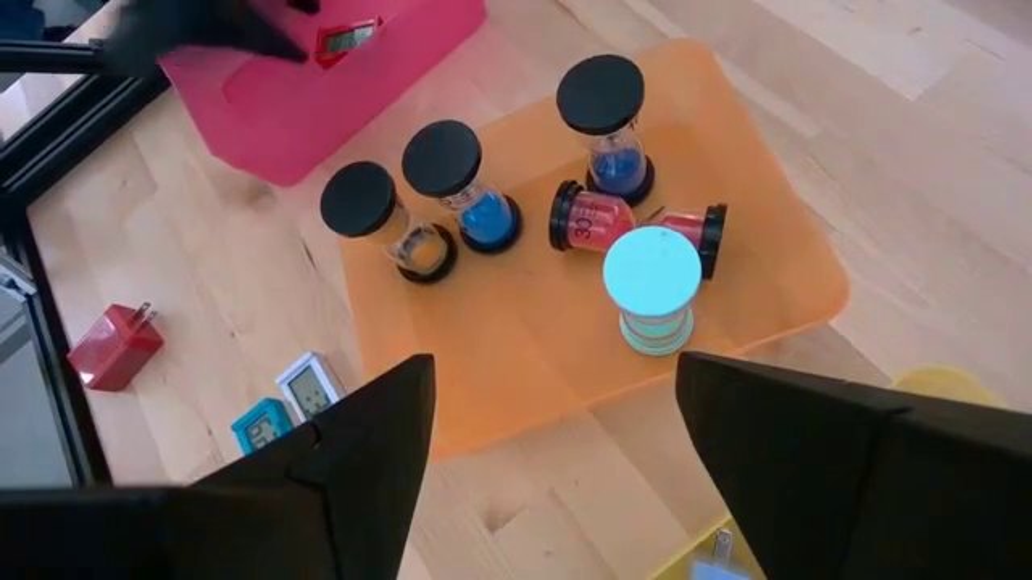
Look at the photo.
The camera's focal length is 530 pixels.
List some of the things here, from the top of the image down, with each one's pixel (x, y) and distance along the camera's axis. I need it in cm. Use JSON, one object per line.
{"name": "pink bin", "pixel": [273, 120], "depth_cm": 38.3}
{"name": "orange tray", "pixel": [526, 335], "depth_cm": 35.1}
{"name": "red digital timer", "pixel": [115, 348], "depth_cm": 41.4}
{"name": "yellow bin", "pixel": [936, 381], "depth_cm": 23.8}
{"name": "white digital timer", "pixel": [310, 385], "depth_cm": 37.1}
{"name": "teal digital timer", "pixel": [270, 419], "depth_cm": 37.1}

